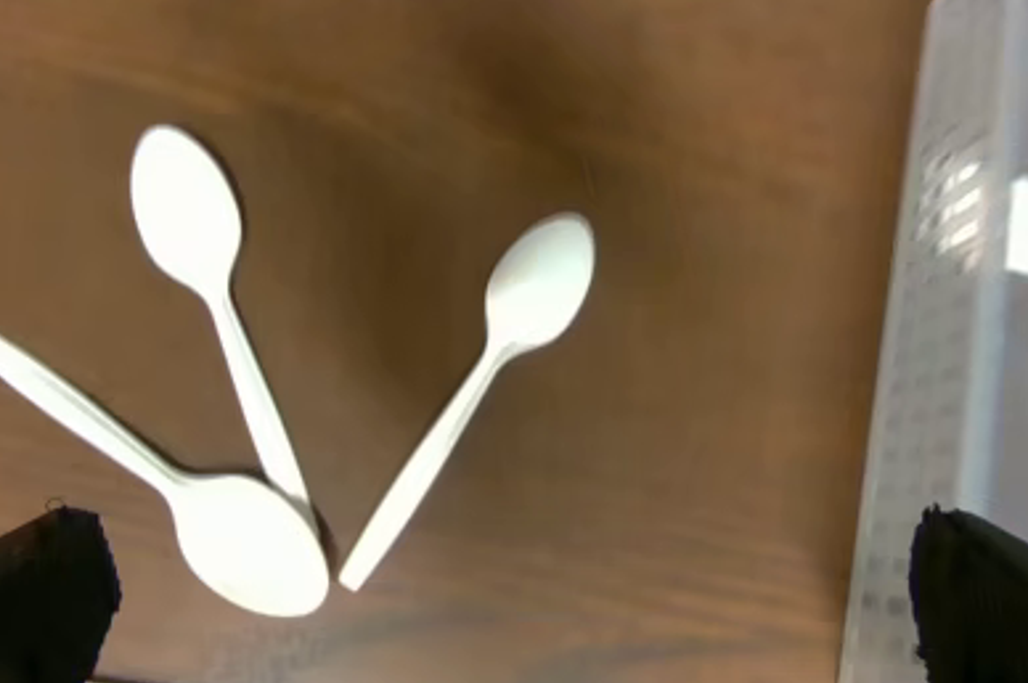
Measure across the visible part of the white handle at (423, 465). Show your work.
True span: about 10.4 cm
Edges: (346, 587), (497, 350)
Span in pixels = sqrt((497 - 346)^2 + (587 - 350)^2) = 281 px
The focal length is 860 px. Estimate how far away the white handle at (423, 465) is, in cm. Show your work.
Depth = focal length * true span / span in pixels = 860 * 10.4 / 281 = 31.8 cm
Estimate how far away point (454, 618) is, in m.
0.315
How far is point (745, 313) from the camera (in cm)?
36.0
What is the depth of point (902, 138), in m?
0.392
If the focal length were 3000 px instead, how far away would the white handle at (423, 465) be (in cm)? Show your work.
Depth = focal length * true span / span in pixels = 3000 * 10.4 / 281 = 111.0 cm
